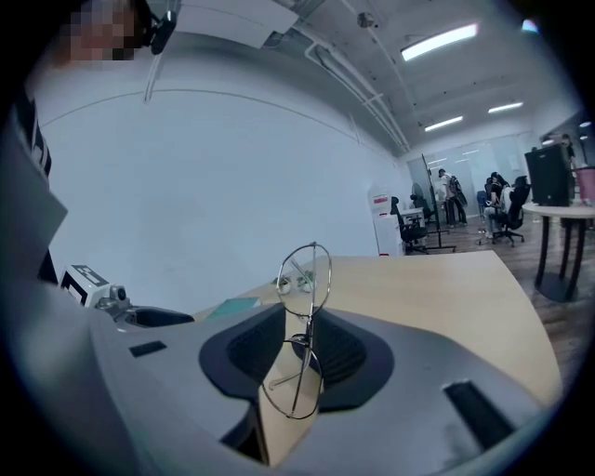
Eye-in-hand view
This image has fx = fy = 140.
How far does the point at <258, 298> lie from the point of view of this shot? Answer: 51.4 cm.
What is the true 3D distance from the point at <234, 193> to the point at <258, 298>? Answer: 60.2 cm.
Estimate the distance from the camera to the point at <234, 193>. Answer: 77.5 cm.
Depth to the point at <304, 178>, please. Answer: 113.5 cm.
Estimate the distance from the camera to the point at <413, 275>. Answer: 41.9 cm.
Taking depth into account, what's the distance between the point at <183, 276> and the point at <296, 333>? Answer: 60.5 cm.
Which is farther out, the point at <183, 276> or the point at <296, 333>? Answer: The point at <183, 276>.
